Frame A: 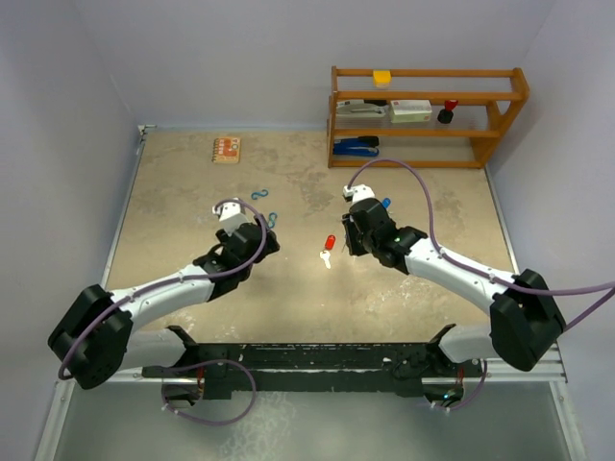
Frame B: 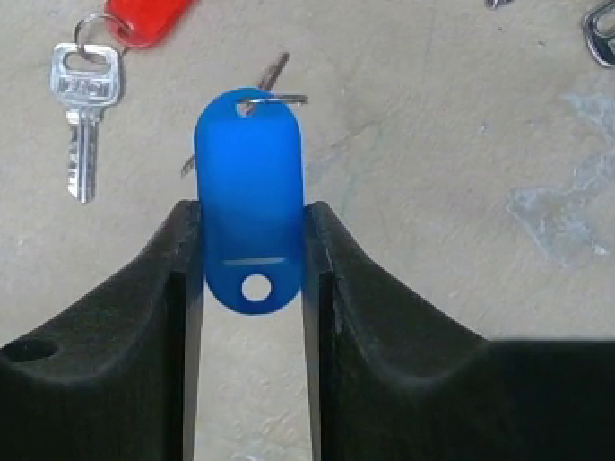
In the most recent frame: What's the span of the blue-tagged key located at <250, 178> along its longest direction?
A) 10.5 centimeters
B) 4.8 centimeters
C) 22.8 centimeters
B
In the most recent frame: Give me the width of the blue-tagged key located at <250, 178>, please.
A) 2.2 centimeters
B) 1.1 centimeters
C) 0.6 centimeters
A
